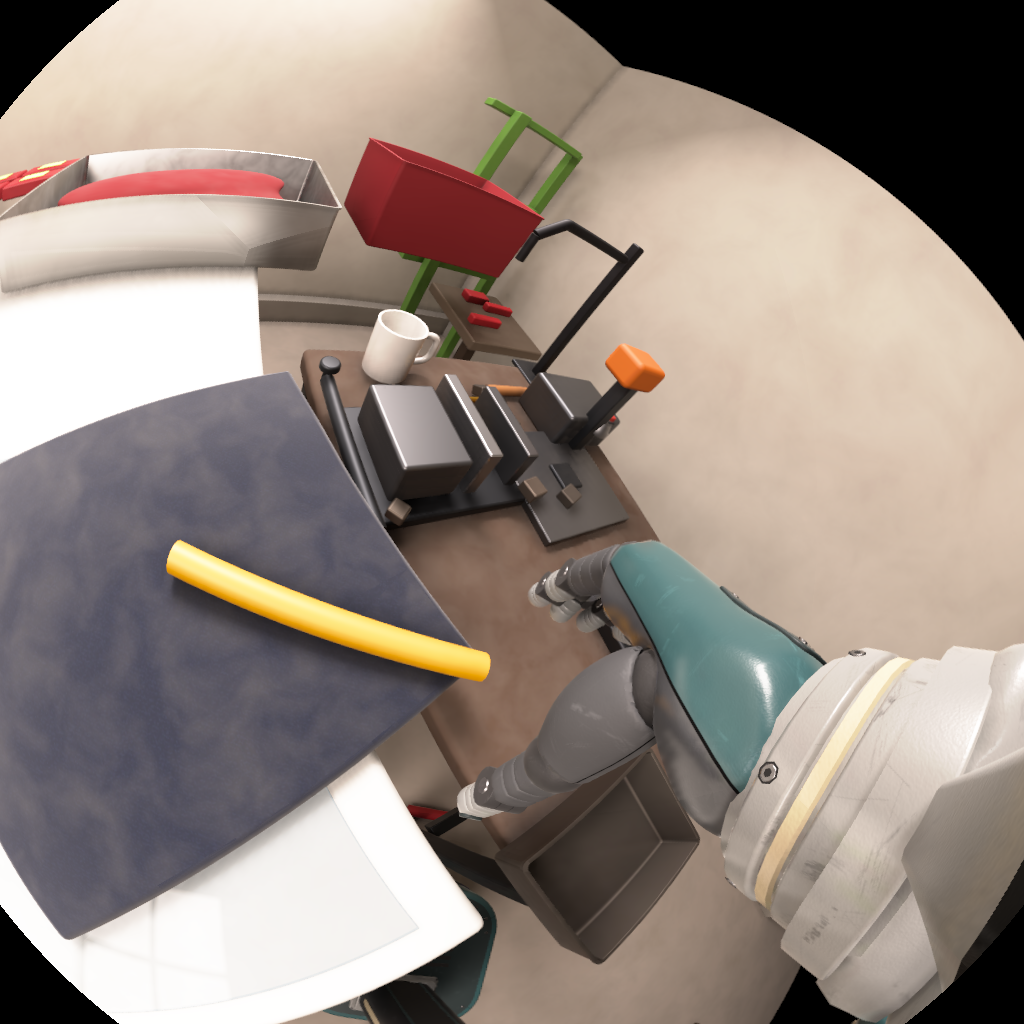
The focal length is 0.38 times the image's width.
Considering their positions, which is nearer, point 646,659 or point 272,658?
point 646,659

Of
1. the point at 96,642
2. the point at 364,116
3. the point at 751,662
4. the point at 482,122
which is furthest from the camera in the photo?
the point at 482,122

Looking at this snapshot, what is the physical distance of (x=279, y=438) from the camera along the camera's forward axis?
12.74 inches

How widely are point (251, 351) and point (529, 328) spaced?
1.445 m

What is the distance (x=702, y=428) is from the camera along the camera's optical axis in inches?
45.24

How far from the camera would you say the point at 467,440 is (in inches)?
17.89

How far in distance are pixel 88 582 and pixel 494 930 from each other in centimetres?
94.4

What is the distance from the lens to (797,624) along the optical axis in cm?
97.4

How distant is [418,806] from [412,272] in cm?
217.7

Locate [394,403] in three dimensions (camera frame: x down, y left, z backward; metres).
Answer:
(-0.123, 0.133, -0.416)

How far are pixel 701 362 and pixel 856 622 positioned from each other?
97.3cm

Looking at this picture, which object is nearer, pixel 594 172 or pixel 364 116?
pixel 364 116

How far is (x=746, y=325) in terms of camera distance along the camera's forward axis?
3.166ft

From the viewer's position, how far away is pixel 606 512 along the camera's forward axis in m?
0.639

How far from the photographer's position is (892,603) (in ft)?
2.398

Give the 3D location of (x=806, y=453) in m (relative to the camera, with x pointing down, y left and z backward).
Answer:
(-0.172, -0.867, -0.909)

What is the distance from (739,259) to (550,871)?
1.509 meters

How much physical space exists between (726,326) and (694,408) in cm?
30.0

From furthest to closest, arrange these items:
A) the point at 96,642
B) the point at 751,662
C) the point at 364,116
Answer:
1. the point at 364,116
2. the point at 96,642
3. the point at 751,662

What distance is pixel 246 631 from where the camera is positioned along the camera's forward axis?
224 millimetres

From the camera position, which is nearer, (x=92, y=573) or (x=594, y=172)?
(x=92, y=573)

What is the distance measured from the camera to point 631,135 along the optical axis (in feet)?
3.322

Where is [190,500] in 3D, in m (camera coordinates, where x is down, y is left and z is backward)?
(-0.009, 0.262, -0.241)
